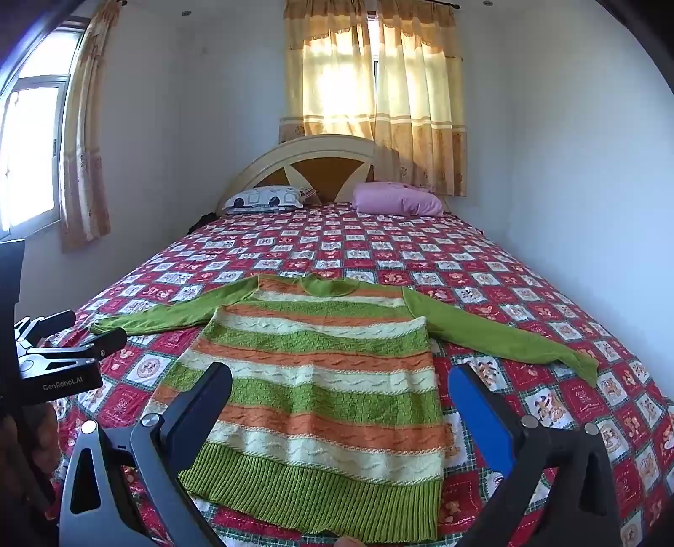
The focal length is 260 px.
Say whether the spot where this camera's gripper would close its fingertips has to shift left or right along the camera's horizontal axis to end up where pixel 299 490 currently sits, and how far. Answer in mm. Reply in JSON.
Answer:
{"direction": "left", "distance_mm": 43}

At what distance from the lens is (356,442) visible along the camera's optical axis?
0.264 meters

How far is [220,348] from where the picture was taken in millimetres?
416

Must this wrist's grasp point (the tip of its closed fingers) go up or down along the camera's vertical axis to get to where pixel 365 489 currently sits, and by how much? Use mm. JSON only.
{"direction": "down", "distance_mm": 173}

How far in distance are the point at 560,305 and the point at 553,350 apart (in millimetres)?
319

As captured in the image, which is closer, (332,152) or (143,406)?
(143,406)

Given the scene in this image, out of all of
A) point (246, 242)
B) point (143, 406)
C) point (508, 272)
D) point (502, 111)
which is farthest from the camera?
point (502, 111)

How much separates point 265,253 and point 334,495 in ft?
2.610

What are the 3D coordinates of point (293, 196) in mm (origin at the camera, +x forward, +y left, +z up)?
(1572, 293, 599)

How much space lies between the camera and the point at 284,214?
1526 mm

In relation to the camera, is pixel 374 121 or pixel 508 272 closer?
pixel 508 272

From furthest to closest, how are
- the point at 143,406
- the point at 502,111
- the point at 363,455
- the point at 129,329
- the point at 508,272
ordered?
the point at 502,111 > the point at 508,272 > the point at 129,329 > the point at 143,406 > the point at 363,455

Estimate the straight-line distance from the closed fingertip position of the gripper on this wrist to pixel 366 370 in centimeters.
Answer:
24.6

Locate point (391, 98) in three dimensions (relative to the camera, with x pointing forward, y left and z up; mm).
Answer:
(1515, -389, 1428)

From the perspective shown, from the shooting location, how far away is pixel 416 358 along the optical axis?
1.221ft

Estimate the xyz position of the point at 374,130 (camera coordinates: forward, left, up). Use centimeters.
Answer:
(167.2, -26.3, 119.7)

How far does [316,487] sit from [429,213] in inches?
59.53

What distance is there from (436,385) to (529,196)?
2059 millimetres

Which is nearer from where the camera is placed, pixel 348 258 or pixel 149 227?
pixel 348 258

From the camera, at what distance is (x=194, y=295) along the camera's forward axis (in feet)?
2.013

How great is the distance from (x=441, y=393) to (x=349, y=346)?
16.1 centimetres

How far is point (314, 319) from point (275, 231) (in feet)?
2.483

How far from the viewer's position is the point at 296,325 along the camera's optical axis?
18.05 inches

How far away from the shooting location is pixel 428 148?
165.4 cm

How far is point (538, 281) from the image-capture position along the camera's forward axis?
67.8cm

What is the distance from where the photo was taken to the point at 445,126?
5.161 ft

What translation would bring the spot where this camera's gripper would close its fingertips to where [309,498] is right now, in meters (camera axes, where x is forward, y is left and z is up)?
(0.072, 0.031, -0.177)
